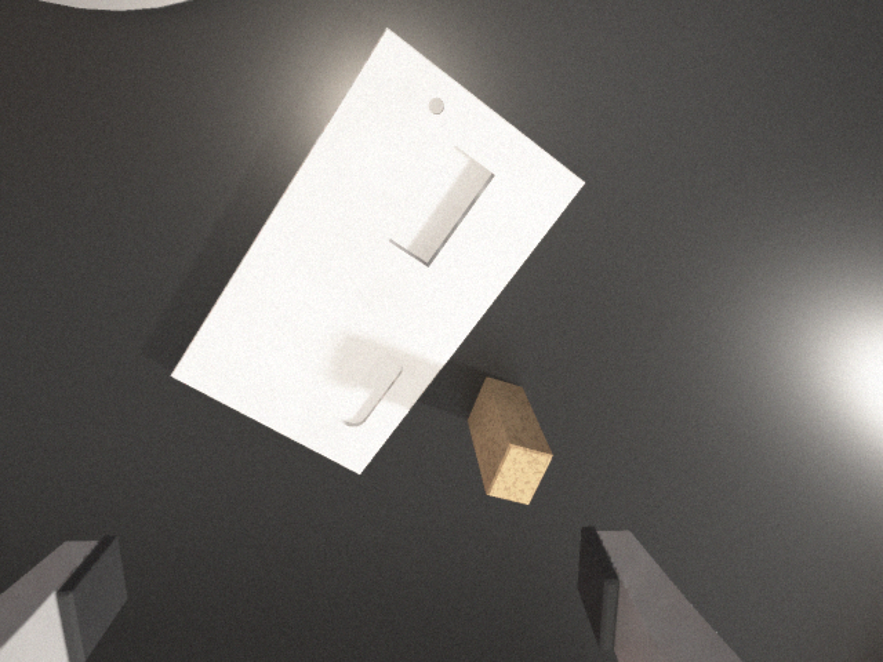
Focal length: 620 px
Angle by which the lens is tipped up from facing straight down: 23 deg
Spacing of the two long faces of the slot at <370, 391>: 0.5 inches
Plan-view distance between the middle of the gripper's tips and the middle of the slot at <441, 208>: 1.6 inches
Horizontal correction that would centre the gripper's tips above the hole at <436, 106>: 2.8 inches
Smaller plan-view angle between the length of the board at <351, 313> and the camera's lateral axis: 54 deg
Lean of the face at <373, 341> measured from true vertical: 90 deg
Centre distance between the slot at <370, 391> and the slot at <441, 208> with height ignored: 3.1 inches
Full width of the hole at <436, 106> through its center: 0.2 inches
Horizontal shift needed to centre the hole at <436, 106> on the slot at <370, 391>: 4.4 inches
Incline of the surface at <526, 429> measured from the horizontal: 90 deg
